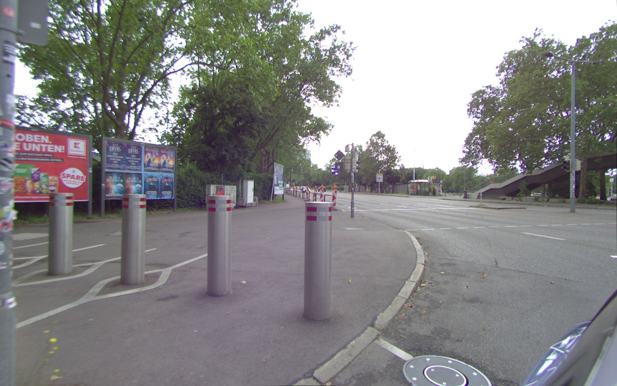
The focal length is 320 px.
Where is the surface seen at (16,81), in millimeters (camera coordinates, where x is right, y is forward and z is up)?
(-1860, 2062, 668)

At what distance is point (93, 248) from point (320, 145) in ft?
137

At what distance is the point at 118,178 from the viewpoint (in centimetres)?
1476

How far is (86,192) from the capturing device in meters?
13.6

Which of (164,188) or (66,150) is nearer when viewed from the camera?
(66,150)

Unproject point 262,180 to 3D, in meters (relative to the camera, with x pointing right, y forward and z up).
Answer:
(-3.66, 27.50, 0.70)

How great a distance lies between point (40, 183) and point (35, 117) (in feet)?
74.9

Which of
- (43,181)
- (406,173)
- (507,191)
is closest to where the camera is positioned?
(43,181)

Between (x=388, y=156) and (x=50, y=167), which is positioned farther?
(x=388, y=156)

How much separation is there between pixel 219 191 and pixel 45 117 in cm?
2174

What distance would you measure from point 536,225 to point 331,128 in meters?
29.1

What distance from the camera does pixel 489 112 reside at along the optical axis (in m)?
43.5

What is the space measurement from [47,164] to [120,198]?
3124 millimetres

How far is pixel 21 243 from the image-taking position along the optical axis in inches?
301

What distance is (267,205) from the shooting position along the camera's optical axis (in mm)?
22560

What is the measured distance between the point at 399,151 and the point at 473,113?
2848cm

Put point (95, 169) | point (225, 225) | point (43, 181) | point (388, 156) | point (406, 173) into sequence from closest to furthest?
point (225, 225) → point (43, 181) → point (95, 169) → point (406, 173) → point (388, 156)

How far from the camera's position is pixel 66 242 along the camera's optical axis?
793 cm

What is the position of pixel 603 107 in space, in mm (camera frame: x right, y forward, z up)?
(22602, 24082, 5966)

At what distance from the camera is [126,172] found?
49.5ft

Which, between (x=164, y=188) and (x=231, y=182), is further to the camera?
(x=231, y=182)

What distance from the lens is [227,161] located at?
23.9 meters

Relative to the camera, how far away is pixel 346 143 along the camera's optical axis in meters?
15.9
